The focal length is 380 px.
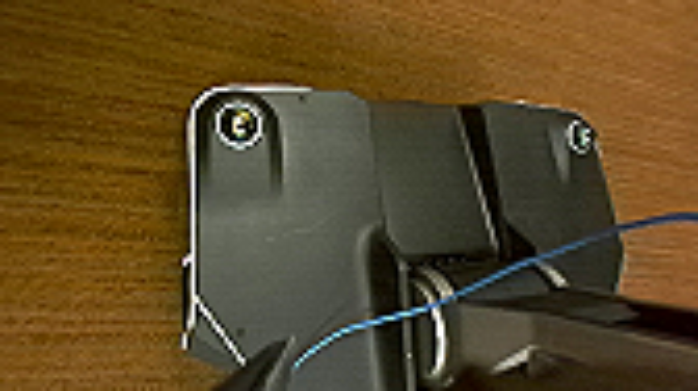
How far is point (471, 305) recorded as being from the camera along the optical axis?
0.363 metres

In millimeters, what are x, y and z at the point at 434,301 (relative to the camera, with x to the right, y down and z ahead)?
(86, 107, 381)

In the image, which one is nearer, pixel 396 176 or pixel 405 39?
pixel 396 176

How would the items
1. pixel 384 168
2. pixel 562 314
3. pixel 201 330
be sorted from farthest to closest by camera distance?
pixel 384 168 → pixel 201 330 → pixel 562 314

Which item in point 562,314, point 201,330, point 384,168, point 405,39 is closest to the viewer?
point 562,314

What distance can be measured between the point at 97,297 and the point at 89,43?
414 millimetres

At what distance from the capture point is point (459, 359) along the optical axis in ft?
1.223

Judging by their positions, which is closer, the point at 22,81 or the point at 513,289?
the point at 513,289

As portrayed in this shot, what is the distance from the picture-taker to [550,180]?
1.915ft

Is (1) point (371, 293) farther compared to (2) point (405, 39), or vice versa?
(2) point (405, 39)

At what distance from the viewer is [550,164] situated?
59.1cm

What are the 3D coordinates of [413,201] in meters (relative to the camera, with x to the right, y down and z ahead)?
(0.091, 0.008, 0.532)

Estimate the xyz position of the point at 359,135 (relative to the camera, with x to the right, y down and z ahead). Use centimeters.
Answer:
(1.4, -8.0, 49.7)

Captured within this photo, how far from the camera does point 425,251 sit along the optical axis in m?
0.513

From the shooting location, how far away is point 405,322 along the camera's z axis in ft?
1.355

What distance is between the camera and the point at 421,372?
39.8 cm

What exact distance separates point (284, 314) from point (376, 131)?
0.287m

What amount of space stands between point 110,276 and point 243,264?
339mm

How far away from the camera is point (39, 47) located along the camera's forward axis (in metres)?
0.593

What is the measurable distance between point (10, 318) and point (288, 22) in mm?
680

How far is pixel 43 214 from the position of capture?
580 mm

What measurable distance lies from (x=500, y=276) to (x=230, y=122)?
345 mm

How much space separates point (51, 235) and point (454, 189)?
0.628 m
